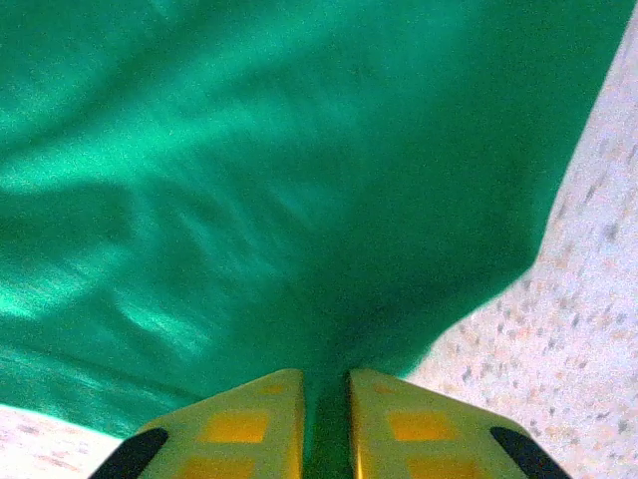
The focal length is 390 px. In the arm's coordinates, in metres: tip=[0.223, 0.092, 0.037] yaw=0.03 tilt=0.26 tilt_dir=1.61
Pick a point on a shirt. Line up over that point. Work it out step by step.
Shirt: at (279, 180)
Spot straight below the gripper: (326, 344)
Offset right in the picture ≈ -0.012 m
Offset up in the picture ≈ 0.048 m
Picture right, in the arm's axes = (cos(yaw), sin(yaw)) = (cos(0.03), sin(0.03)) = (1.000, 0.030)
Picture up, in the arm's axes = (-sin(yaw), cos(yaw)) = (-0.030, 1.000)
Move = offset right × picture right + offset up × picture up = -0.012 × (1.000, 0.030) + 0.048 × (-0.030, 1.000) = (-0.013, 0.048) m
New position = tip + move = (0.223, 0.092) + (-0.013, 0.048) = (0.210, 0.140) m
Distance to move = √((-0.013)² + 0.048²) = 0.050 m
Lined up to begin with (within 0.02 m)? 0.050 ≥ 0.02, so no
